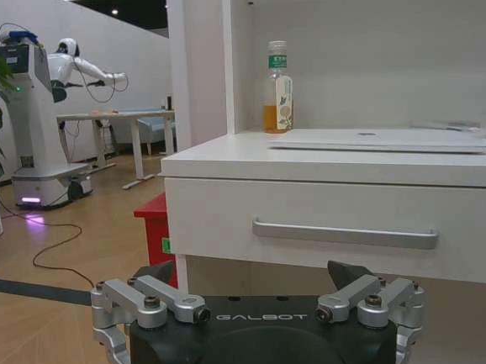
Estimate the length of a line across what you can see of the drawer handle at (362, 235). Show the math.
Real span ≈ 20.6 cm
Opposite edges: (252, 228), (437, 240)
Apparent span = √((437 − 252)² + (240 − 228)²) = 185 px
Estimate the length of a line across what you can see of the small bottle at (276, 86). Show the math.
Real span ≈ 5.6 cm
Opposite edges: (265, 86), (292, 86)
Apparent span = 292 − 265 = 27 px
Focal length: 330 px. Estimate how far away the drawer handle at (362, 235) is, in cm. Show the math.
Distance from the camera = focal length × real span ÷ apparent span = 330 × 20.6 ÷ 185 = 36.7 cm
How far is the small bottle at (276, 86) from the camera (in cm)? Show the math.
Distance from the camera = focal length × real span ÷ apparent span = 330 × 5.6 ÷ 27 = 68.4 cm
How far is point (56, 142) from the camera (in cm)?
256.1
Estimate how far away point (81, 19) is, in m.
4.081
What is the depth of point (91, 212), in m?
2.425
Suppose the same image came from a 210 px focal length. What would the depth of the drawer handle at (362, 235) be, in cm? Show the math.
Distance from the camera = focal length × real span ÷ apparent span = 210 × 20.6 ÷ 185 = 23.4 cm
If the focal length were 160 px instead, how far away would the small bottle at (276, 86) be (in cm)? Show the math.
Distance from the camera = focal length × real span ÷ apparent span = 160 × 5.6 ÷ 27 = 33.2 cm
